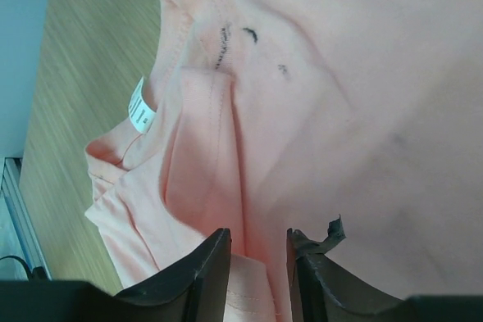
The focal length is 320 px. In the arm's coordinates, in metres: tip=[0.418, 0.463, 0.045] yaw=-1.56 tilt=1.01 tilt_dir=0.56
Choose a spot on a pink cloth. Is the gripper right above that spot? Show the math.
Pink cloth: pixel (374, 112)
Spot straight below the gripper: (286, 228)
Gap right in the picture ≈ 0.046 m
Gap up in the picture ≈ 0.055 m
Picture right, in the arm's axes = (cos(yaw), sin(yaw)) = (cos(-1.56), sin(-1.56)) = (0.011, -1.000)
Picture up, in the arm's axes = (-sin(yaw), cos(yaw)) = (1.000, 0.011)
Move = gap right × picture right + gap up × picture up = 0.046 × (0.011, -1.000) + 0.055 × (1.000, 0.011) = (0.056, -0.045) m
Goal = tip + move = (0.418, 0.463) + (0.056, -0.045) = (0.474, 0.418) m
Distance to move = √(0.056² + (-0.045)²) = 0.072 m
Lined up (within 0.02 m)? 0.072 ≥ 0.02, so no
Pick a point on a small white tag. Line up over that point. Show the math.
Small white tag: pixel (141, 114)
Spot straight below the gripper: (286, 228)
Gap right in the picture ≈ -0.121 m
Gap up in the picture ≈ 0.072 m
Picture right, in the arm's axes = (cos(yaw), sin(yaw)) = (cos(-1.56), sin(-1.56)) = (0.011, -1.000)
Picture up, in the arm's axes = (-sin(yaw), cos(yaw)) = (1.000, 0.011)
Move = gap right × picture right + gap up × picture up = -0.121 × (0.011, -1.000) + 0.072 × (1.000, 0.011) = (0.071, 0.122) m
Goal = tip + move = (0.418, 0.463) + (0.071, 0.122) = (0.489, 0.585) m
Distance to move = √(0.071² + 0.122²) = 0.141 m
Lined up to begin with (within 0.02 m)? 0.141 ≥ 0.02, so no
